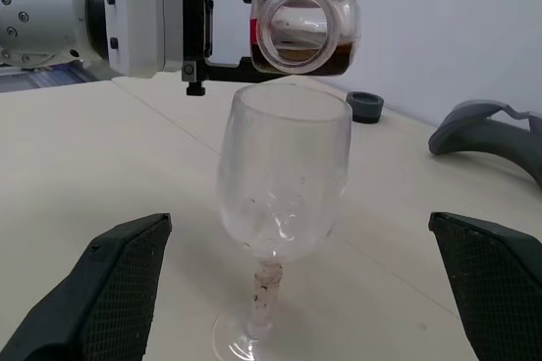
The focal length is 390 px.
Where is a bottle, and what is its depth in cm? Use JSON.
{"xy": [320, 47], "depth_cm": 18.3}
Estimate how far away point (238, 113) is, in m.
0.173
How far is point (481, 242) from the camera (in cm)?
8.0
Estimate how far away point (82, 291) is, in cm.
6.3
